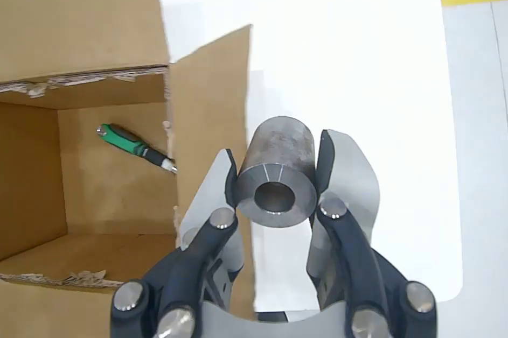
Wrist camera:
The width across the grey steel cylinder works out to 0.031 m.
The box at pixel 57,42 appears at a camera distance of 0.256 m.
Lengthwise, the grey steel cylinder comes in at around 0.054 m.
